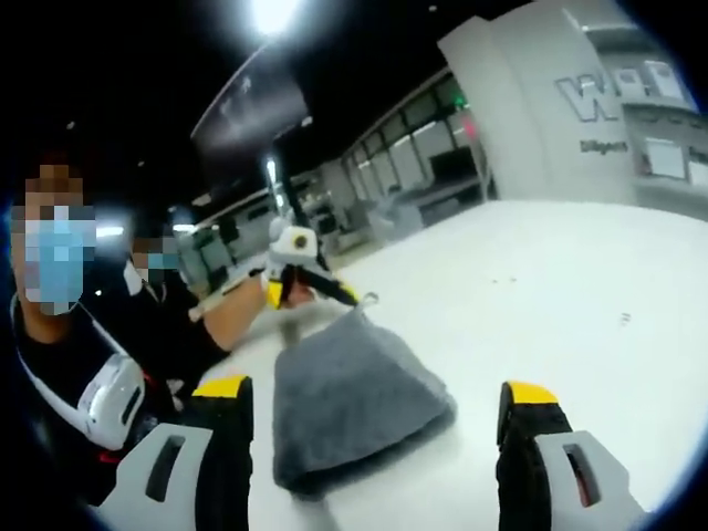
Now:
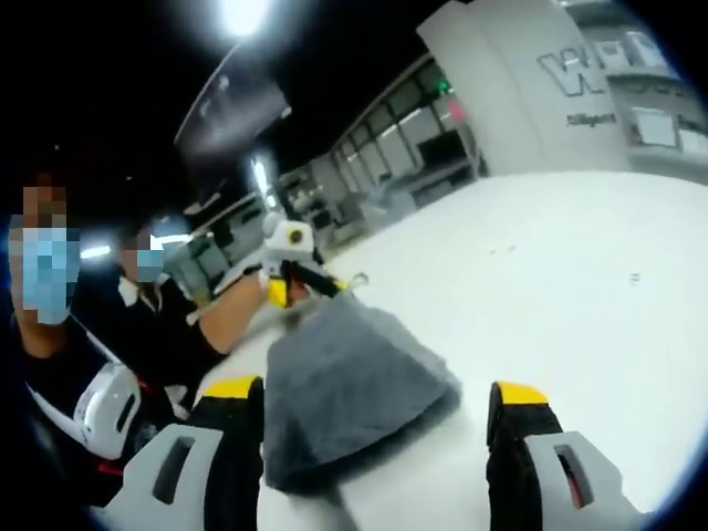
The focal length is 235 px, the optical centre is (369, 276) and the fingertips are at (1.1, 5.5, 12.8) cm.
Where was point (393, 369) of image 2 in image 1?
[399, 388]
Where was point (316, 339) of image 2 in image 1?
[329, 353]
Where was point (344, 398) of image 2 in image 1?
[354, 410]
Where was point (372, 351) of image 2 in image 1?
[382, 369]
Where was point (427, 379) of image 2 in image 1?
[429, 400]
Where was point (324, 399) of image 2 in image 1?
[334, 410]
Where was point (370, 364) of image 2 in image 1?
[380, 382]
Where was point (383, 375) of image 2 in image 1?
[390, 392]
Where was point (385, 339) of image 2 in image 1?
[392, 359]
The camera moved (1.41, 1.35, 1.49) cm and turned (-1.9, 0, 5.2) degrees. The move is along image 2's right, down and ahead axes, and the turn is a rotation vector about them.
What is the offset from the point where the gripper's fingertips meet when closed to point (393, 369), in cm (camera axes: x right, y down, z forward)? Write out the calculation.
In image 1: (399, 388)
Lens distortion: too large to triangulate
Estimated depth ≈ 15.9 cm
Right of the camera ≈ 1.7 cm
Down from the camera ≈ 6.7 cm
Offset = (right, down, depth) - fingertips = (1.7, 6.7, 15.9) - (1.1, 5.5, 12.8) = (0.6, 1.2, 3.1) cm
Between the fingers? no
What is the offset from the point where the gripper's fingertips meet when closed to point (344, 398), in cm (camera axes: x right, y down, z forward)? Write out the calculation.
In image 1: (354, 410)
Lens distortion: large, but it mostly cancels out here
With the camera's turn undone = (354, 410) rotated by (1.9, 0, -5.2) degrees = (366, 401)
Disparity in x = 366 - 344 = 22 px
Pixels from centre = 366 - 369 = -3 px
Depth = (focal length × move right - pixels from centre × move ahead) / disparity = (235 × 1.41 - (-3) × 1.49) / 22 = (331.35 - (-4.47)) / 22 = 335.82 / 22 = 15.3 cm
Right of the camera ≈ -1.8 cm
Down from the camera ≈ 8.9 cm
Offset = (right, down, depth) - fingertips = (-1.8, 8.9, 15.3) - (1.1, 5.5, 12.8) = (-2.9, 3.4, 2.5) cm
Between the fingers? no
